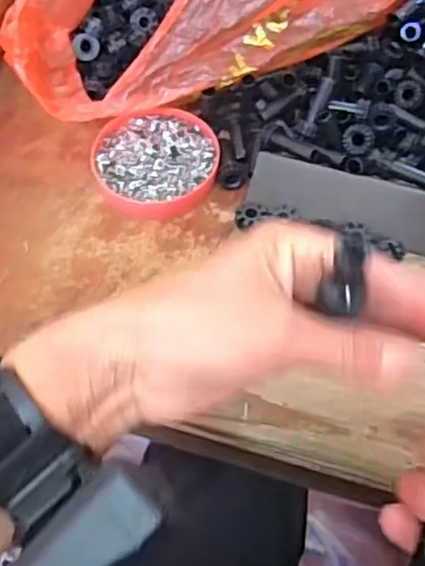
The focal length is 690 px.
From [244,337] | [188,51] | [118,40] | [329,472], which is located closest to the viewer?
[244,337]

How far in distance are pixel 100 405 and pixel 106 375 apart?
0.014 meters

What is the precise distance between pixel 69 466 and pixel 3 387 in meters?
0.039

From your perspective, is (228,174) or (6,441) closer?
(6,441)

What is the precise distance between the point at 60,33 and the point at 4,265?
170mm

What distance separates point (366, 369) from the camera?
26.3cm

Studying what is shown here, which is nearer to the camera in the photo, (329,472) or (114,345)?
(114,345)

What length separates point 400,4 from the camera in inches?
17.78

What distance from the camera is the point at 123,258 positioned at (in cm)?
41.7

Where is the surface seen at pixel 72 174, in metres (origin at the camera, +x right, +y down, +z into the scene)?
(-0.093, -0.072, 0.450)

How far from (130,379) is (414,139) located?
27.6 cm

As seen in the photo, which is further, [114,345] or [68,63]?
[68,63]

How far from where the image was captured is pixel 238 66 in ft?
1.420

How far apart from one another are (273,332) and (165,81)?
24.2 centimetres

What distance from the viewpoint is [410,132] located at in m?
0.445

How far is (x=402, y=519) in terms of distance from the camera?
0.909ft

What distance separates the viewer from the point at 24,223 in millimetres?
426

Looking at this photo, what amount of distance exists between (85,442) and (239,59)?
269 mm

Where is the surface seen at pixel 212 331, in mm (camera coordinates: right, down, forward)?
(0, 17, 252)

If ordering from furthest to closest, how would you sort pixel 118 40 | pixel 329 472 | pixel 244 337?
pixel 118 40 → pixel 329 472 → pixel 244 337

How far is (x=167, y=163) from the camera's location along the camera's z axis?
444mm

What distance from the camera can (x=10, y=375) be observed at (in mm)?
261

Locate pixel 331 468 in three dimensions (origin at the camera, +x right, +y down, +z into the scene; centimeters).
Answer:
(6.0, 9.3, 36.1)
